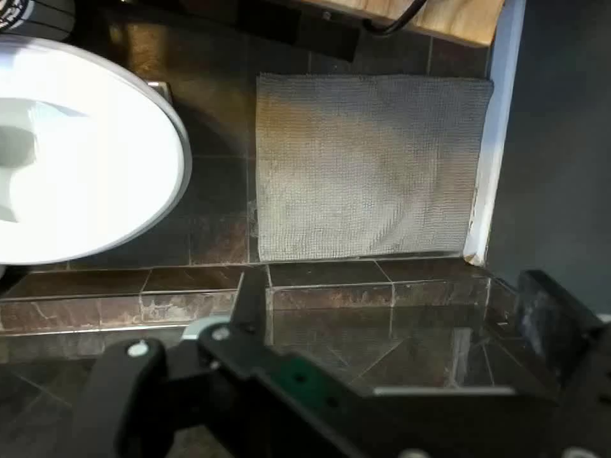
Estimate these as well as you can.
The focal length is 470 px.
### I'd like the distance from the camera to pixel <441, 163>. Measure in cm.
Around 124.6 cm.

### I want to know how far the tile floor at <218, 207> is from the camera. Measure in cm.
I'd say 121.9 cm.

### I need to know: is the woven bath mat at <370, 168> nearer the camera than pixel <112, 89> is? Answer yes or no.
No

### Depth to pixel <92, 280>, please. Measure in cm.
Somewhere near 114.1 cm.

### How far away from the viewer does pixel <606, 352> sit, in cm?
Looks like 10.2 cm.

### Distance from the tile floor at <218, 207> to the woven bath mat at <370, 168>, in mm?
The distance is about 411 mm.

